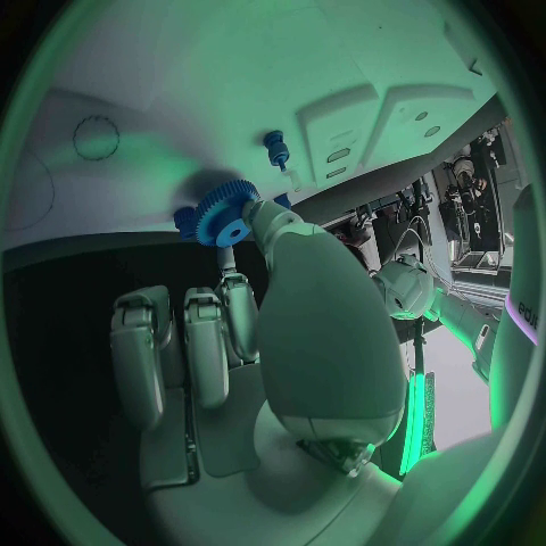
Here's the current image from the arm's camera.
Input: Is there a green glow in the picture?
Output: Yes, a green glow lights parts of the scene.
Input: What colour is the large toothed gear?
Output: The large toothed gear is blue.
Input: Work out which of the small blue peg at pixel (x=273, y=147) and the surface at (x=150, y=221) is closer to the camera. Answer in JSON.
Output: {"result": "small blue peg at pixel (x=273, y=147)"}
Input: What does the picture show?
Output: A fisheye view shows a robot hand with its fingers at a blue gear beside a pale tabletop, with other blue parts nearby and robot equipment in the background.
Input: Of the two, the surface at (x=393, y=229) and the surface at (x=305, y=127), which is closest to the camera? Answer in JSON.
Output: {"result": "surface at (x=305, y=127)"}
